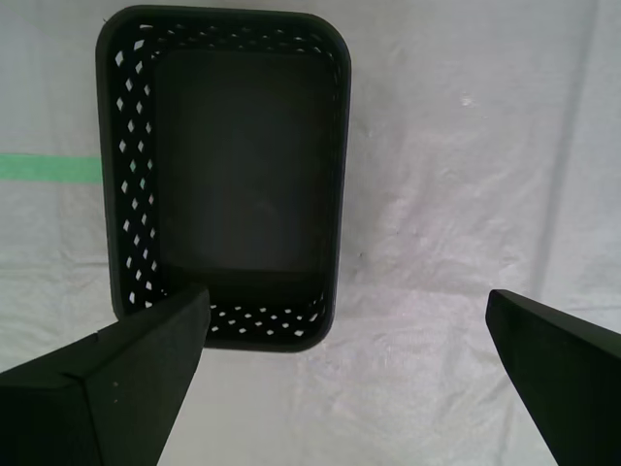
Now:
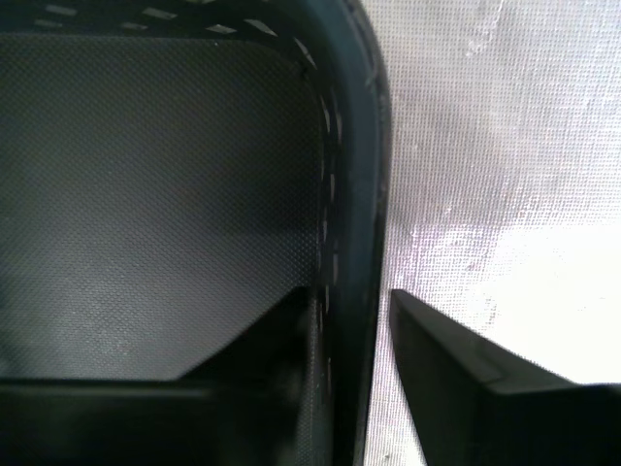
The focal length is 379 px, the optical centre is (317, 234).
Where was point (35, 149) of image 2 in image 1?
[220, 95]
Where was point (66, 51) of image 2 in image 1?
[239, 58]
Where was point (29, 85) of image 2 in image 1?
[223, 70]
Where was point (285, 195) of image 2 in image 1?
[317, 116]
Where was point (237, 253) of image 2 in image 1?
[296, 142]
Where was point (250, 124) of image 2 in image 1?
[305, 87]
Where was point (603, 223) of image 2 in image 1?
[449, 133]
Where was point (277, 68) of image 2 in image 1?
[317, 66]
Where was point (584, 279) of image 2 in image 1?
[445, 159]
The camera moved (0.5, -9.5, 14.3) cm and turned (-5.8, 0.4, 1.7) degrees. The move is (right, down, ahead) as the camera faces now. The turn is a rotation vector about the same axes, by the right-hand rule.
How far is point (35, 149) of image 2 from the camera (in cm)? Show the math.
Same point in image 1: (220, 95)
Lens distortion: small
Corrected for the turn = (220, 95) rotated by (5.8, -0.4, -1.7) degrees = (208, 53)
Parallax in x = 208 − 35 = 173 px
Pixels from centre = 208 − 317 = -109 px
Depth = (focal length × move right − pixels from centre × move ahead) / parallax = (379 × 0.5 − (-109) × 14.3) / 173 = (189.5 − (-1558.7)) / 173 = 1748.2 / 173 = 10.1 cm
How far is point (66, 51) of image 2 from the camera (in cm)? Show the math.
Same point in image 1: (239, 58)
Lens distortion: small
Corrected for the turn = (239, 58) rotated by (5.8, -0.4, -1.7) degrees = (226, 11)
Parallax in x = 226 − 66 = 160 px
Pixels from centre = 226 − 317 = -91 px
Depth = (focal length × move right − pixels from centre × move ahead) / parallax = (379 × 0.5 − (-91) × 14.3) / 160 = (189.5 − (-1301.3)) / 160 = 1490.8 / 160 = 9.3 cm
